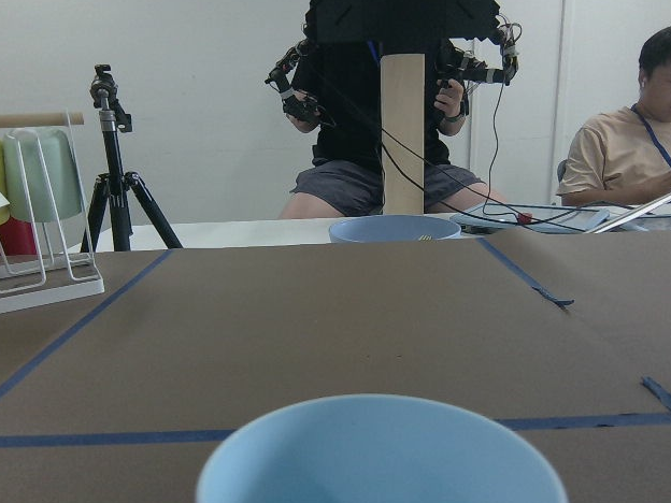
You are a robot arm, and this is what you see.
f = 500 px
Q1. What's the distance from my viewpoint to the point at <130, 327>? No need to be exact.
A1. 414 mm

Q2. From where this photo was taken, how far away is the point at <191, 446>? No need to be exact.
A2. 260 mm

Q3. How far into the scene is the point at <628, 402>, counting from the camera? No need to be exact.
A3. 282 mm

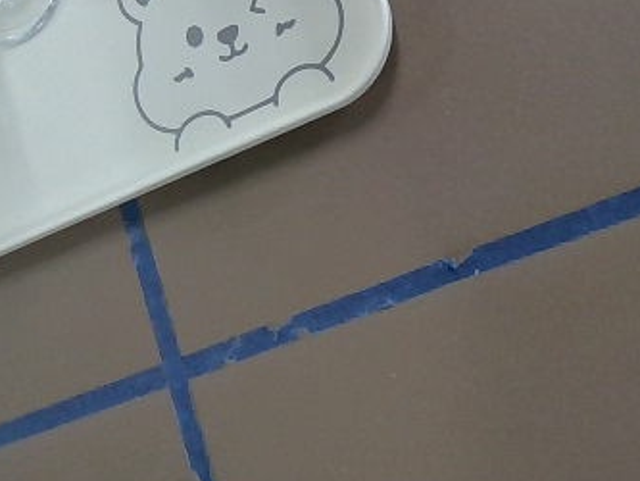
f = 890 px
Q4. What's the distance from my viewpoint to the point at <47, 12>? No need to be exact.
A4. 417 mm

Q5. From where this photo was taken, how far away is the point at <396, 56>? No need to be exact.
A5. 346 mm

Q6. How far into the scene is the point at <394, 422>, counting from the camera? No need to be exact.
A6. 345 mm

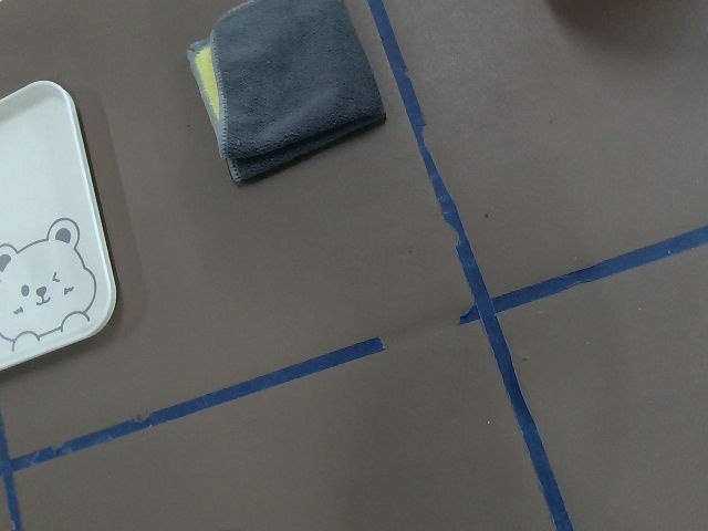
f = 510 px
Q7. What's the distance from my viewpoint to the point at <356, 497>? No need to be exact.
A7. 339 mm

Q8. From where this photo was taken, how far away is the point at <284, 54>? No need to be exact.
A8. 375 mm

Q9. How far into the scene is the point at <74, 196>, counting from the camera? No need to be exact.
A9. 418 mm

